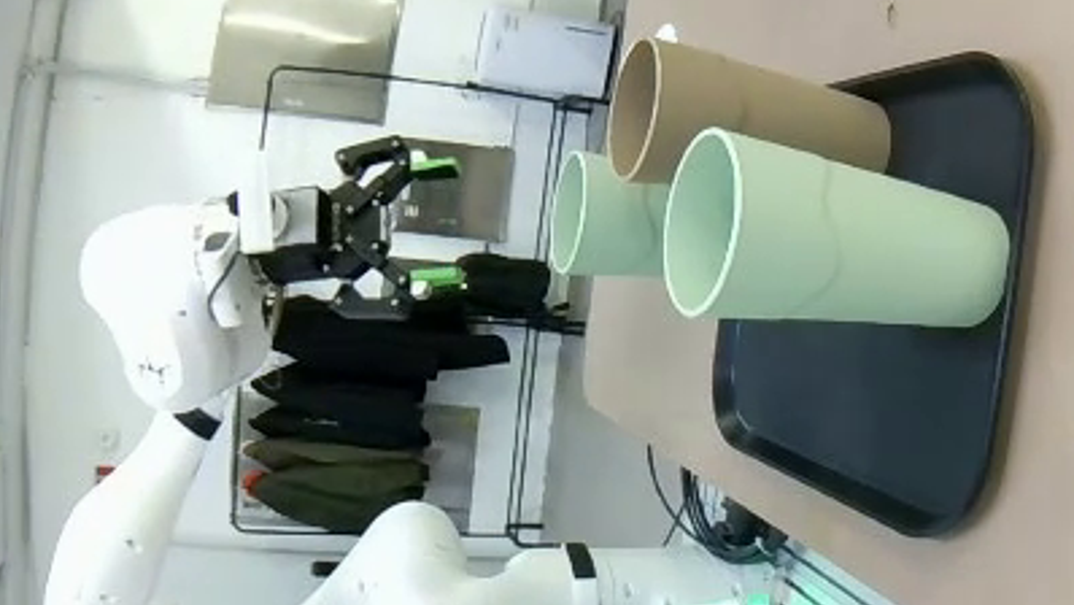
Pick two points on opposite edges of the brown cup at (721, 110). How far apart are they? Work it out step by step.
Physical size ~ 16.6 cm
Edge pixels: (611, 110), (881, 110)
Size in the image = 881 - 611 = 270 px
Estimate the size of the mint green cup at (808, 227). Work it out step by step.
Physical size ~ 17.3 cm
Edge pixels: (664, 222), (1007, 234)
Size in the image = sqrt((1007 - 664)**2 + (234 - 222)**2) = 343 px
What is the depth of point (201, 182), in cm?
372.7
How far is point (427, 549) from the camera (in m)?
0.93
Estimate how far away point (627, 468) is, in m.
3.53
